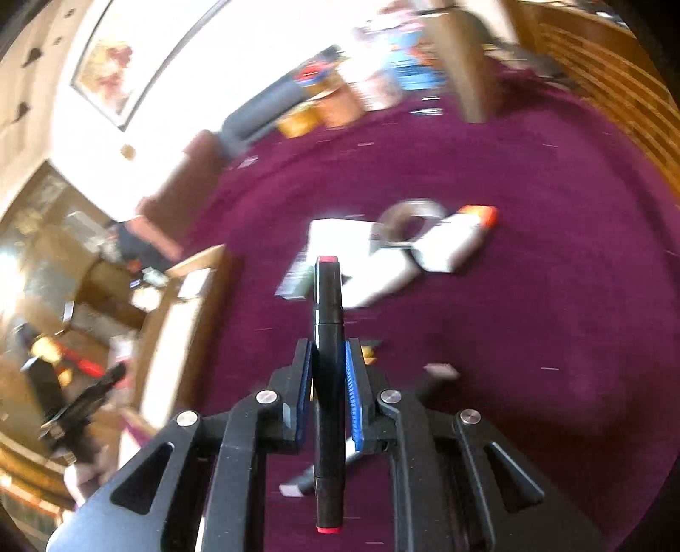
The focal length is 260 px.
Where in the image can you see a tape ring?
(408,217)

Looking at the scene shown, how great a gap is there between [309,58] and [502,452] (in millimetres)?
1822

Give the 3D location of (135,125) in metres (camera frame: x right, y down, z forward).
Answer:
(-1.675, -1.350, 1.540)

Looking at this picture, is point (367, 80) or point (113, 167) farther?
point (113, 167)

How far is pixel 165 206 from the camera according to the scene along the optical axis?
1.291 m

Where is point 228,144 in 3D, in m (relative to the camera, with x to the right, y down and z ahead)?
(-0.665, -0.916, 1.522)

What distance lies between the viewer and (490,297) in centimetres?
15.8

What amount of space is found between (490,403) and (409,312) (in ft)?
0.302

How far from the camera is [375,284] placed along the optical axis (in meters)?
0.205

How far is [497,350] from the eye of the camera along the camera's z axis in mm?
138

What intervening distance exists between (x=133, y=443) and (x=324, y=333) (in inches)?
19.85

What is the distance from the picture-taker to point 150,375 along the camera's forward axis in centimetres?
38.7

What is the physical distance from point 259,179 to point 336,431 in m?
0.548

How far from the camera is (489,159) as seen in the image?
0.702 ft

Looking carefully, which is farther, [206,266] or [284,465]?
[206,266]

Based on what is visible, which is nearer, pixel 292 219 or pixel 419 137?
pixel 419 137

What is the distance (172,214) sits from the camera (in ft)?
4.383

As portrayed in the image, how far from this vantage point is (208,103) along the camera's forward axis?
146.6 centimetres
